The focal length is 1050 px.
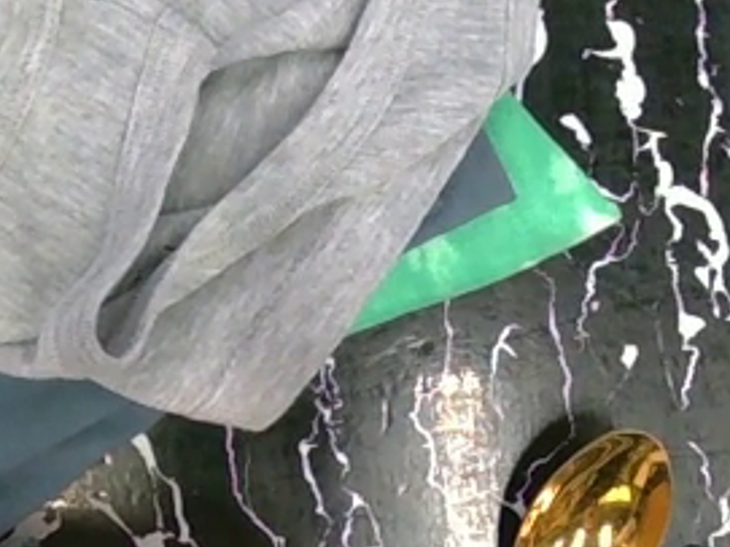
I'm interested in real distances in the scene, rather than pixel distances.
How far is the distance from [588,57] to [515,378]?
96 millimetres

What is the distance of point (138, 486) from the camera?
294 mm

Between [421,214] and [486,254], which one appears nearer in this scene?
[421,214]

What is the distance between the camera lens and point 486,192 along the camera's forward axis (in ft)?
0.88

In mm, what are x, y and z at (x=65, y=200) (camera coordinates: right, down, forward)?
(-69, -16, 248)

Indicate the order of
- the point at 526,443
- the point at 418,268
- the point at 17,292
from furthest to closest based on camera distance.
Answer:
the point at 526,443, the point at 418,268, the point at 17,292

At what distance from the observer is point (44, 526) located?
290mm

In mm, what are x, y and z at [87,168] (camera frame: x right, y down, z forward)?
(-64, -23, 248)

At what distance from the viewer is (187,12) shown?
252 millimetres

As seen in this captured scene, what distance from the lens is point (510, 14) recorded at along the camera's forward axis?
0.858ft

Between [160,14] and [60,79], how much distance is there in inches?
1.05

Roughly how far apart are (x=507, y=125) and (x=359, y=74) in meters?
0.05

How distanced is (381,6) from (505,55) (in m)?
0.03

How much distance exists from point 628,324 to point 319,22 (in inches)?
5.11

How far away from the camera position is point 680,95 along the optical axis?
1.050 feet

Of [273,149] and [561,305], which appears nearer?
[273,149]

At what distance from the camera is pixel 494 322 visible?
1.015 feet

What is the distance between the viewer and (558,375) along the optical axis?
0.31 m

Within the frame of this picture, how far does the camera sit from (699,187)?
319 millimetres

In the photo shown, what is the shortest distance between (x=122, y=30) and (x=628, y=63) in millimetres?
152

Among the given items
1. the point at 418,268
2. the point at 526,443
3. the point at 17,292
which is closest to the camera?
the point at 17,292

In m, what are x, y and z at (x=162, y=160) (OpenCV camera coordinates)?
(-0.045, -0.025, 0.242)

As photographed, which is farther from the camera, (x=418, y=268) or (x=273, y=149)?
(x=418, y=268)
